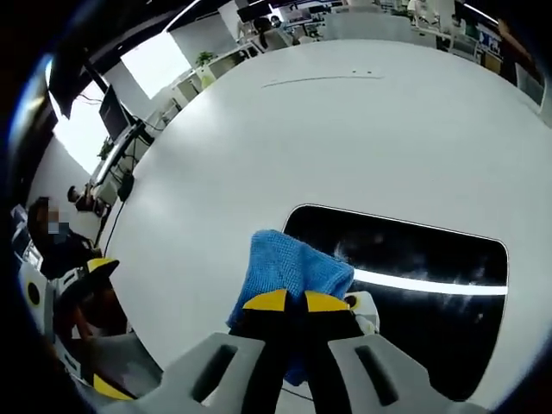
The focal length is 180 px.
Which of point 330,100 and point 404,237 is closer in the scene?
point 404,237

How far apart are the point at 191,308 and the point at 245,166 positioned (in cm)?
19.1

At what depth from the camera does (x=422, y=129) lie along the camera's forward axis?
0.568 ft

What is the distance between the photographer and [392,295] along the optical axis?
10.6 centimetres

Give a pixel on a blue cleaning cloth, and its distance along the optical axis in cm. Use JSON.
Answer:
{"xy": [289, 267], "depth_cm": 11.6}

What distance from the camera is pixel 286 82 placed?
1.196 feet

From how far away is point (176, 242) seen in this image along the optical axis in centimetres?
21.3

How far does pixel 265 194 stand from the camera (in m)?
0.200

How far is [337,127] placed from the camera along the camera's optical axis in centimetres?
22.0

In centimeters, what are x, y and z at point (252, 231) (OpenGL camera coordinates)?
(-3.4, -2.2, -18.1)

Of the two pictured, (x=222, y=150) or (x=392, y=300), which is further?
(x=222, y=150)

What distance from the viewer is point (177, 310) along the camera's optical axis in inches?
6.36

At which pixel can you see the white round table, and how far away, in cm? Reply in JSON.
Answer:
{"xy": [345, 129], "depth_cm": 21.2}

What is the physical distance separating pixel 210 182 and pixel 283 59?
620 mm

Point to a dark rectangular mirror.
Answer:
[423,294]

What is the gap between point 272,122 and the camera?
0.273 meters

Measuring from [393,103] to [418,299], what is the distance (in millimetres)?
272

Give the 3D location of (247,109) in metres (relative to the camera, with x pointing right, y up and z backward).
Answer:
(-0.083, 0.217, -0.342)

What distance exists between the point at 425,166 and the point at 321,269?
6.22 inches

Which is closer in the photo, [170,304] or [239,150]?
[170,304]
